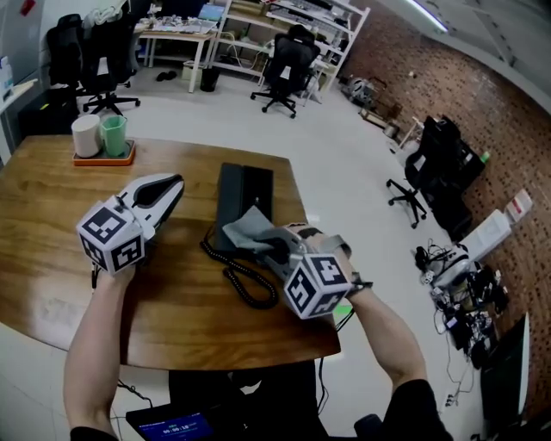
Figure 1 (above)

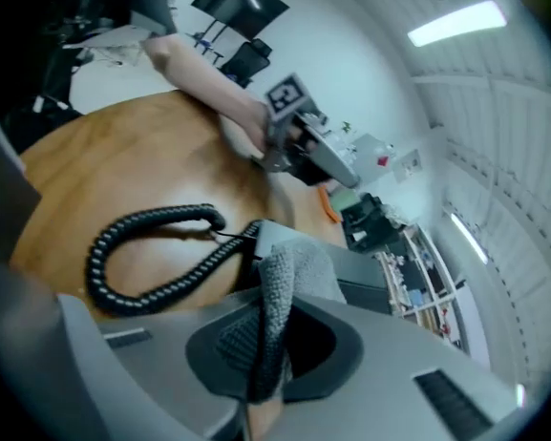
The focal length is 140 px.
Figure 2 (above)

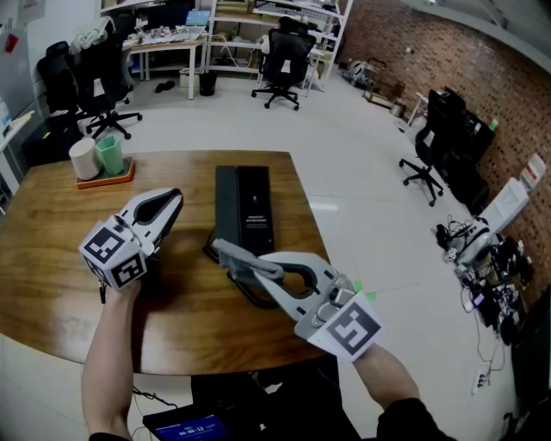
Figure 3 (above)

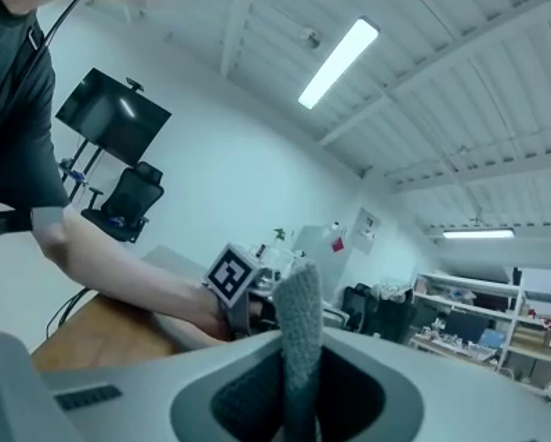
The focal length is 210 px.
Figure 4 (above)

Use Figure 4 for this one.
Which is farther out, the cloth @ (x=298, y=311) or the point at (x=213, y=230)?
the point at (x=213, y=230)

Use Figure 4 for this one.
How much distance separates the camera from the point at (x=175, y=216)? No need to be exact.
241 centimeters

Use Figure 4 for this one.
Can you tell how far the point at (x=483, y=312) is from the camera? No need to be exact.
197 centimeters

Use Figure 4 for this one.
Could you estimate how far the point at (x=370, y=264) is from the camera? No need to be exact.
312 centimeters

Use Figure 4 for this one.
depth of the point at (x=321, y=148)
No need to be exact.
302 centimeters

